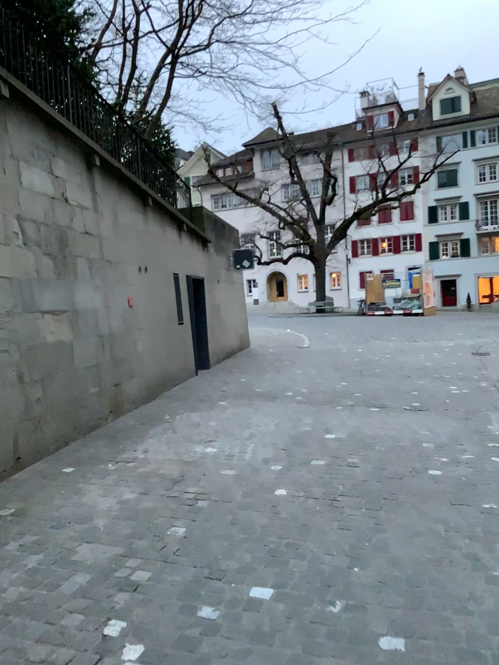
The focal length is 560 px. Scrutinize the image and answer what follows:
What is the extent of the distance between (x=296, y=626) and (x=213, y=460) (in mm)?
2421

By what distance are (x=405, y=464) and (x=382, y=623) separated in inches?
87.2

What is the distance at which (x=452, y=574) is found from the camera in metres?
2.65

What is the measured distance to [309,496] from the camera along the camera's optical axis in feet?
12.3

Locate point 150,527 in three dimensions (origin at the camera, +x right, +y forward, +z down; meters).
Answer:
(-0.57, 3.27, 1.19)

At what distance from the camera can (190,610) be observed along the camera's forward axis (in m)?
2.38

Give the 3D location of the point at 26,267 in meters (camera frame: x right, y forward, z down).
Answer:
(-1.96, 4.91, -0.51)

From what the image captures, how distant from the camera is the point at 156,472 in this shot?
428 cm

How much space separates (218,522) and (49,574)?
100 cm

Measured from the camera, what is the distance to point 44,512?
3566 millimetres

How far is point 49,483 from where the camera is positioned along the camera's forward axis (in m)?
4.12

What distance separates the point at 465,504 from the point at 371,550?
0.97 m

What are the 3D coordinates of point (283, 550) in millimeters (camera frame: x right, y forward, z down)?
(185, 2936, 1193)

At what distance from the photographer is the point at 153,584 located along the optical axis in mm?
2605

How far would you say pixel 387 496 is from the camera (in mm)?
3715

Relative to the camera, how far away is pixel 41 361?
4977mm
